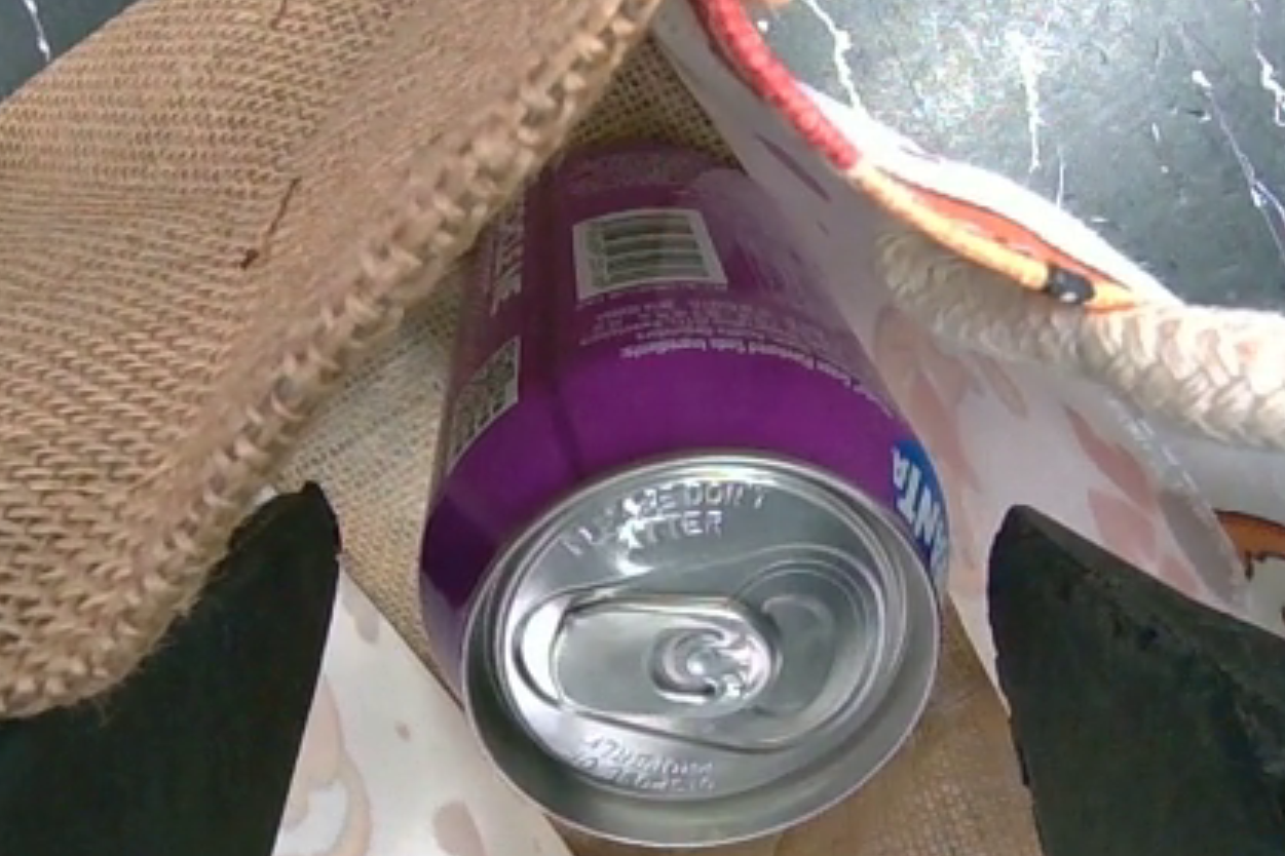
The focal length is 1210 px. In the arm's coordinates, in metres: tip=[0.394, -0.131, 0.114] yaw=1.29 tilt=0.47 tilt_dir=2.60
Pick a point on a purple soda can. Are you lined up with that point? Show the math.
Purple soda can: at (685, 537)
Where the gripper would land: (653, 527)
Gap right in the picture ≈ 0.001 m
Gap up in the picture ≈ 0.011 m
Picture right, in the arm's axes = (cos(yaw), sin(yaw)) = (cos(1.29), sin(1.29)) = (0.277, 0.961)
Picture up, in the arm's axes = (-sin(yaw), cos(yaw)) = (-0.961, 0.277)
Move = gap right · picture right + gap up · picture up = 0.001 · (0.277, 0.961) + 0.011 · (-0.961, 0.277) = (-0.010, 0.004) m
Target = tip + move = (0.394, -0.131) + (-0.010, 0.004) = (0.384, -0.127) m
Length of the move = √((-0.010)² + 0.004²) = 0.011 m
Lined up (within 0.02 m)? 0.011 < 0.02, so yes
